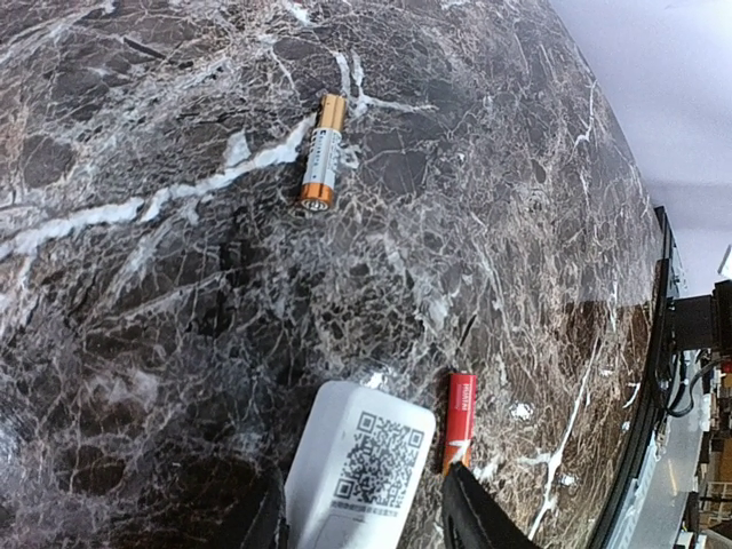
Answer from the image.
Sorting the red battery located at (463, 383) and the gold-and-white battery located at (318, 182) by pixel x in descending order, which comes first, the red battery located at (463, 383) or the gold-and-white battery located at (318, 182)?

the red battery

If the gold-and-white battery located at (318, 182) and the red battery located at (463, 383) were swept leftward together in the camera's view, which of the gold-and-white battery located at (318, 182) or the red battery located at (463, 383) would be at the back, liable to be bumped from behind?

the red battery

